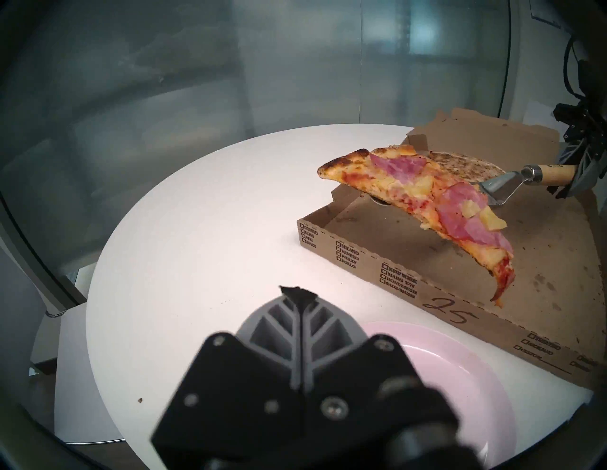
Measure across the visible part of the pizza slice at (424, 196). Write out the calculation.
Real span ≈ 17.8 cm
Endpoints: (360, 149), (511, 259)
Apparent span = sqrt((511 - 360)^2 + (259 - 149)^2) = 187 px
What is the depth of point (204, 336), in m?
0.228
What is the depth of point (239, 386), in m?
0.059
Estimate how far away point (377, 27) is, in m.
0.759
